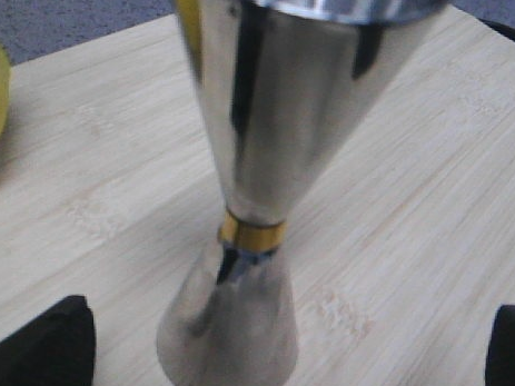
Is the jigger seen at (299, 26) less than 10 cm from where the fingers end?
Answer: Yes.
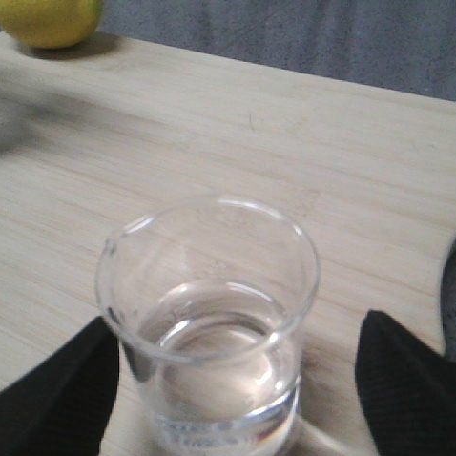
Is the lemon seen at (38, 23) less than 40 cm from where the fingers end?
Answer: Yes.
